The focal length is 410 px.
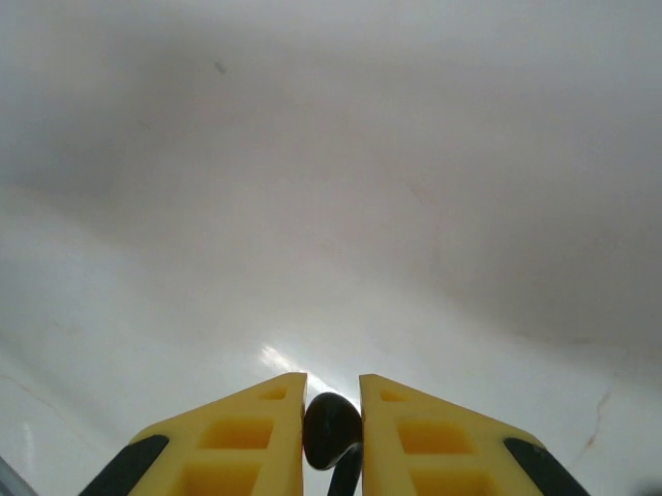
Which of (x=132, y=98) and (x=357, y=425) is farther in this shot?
(x=132, y=98)

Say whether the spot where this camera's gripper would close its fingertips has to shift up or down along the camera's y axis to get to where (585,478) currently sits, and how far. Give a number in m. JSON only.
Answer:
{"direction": "down", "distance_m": 0.045}

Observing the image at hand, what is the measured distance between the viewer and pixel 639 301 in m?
0.132

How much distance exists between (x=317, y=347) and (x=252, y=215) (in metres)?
0.068

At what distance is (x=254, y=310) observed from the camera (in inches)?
7.47

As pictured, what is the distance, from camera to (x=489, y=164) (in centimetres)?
15.1

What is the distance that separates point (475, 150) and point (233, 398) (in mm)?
124

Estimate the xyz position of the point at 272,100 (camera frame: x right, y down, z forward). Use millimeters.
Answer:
(-26, -68, 188)

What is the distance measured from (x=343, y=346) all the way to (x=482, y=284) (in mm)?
62

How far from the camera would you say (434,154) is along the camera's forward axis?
15.8 centimetres

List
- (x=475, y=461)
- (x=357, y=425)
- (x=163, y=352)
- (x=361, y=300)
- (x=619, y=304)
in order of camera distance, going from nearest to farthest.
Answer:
(x=475, y=461), (x=357, y=425), (x=619, y=304), (x=361, y=300), (x=163, y=352)

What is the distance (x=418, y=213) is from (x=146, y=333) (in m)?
0.156

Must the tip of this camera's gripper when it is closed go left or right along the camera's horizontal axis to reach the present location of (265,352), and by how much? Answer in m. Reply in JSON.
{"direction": "left", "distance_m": 0.030}

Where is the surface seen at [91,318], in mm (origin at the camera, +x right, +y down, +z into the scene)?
(-137, 42, 233)

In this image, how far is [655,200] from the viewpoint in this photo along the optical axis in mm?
131

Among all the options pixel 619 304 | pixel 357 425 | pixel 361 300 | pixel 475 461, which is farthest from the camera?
pixel 361 300

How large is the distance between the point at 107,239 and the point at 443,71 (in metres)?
0.196

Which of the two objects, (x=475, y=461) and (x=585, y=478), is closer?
(x=475, y=461)

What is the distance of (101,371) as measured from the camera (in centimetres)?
22.9

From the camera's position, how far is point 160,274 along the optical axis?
0.213 metres

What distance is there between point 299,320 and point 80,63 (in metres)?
0.206

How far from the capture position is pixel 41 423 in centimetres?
25.0

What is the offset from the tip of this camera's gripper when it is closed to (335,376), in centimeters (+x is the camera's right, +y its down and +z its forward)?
(0.2, 2.2, 8.0)

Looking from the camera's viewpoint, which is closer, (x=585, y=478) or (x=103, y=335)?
(x=585, y=478)

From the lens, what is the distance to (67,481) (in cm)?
24.0

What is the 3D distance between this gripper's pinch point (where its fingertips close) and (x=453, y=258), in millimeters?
83

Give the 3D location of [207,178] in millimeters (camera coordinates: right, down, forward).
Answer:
(-60, -34, 201)
